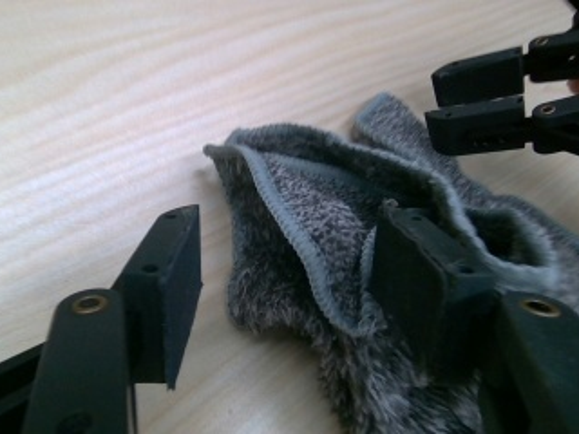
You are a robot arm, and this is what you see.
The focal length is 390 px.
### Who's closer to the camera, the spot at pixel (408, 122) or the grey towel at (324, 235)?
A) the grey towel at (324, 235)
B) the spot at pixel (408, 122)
A)

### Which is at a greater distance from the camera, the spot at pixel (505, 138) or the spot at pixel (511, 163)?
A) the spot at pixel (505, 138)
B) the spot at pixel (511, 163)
B)

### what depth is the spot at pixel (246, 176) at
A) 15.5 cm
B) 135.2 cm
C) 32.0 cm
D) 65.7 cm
A)

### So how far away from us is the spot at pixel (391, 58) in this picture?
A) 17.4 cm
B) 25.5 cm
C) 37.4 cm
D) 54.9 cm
B)

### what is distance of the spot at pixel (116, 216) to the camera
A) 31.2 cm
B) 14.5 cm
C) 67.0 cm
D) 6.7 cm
B)

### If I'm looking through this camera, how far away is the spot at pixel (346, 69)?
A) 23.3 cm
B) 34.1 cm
A)

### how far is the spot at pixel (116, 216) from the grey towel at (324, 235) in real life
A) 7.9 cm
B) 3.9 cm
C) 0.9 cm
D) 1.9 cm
A)

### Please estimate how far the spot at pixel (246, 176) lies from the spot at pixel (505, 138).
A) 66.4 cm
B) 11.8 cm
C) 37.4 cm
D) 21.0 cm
B)

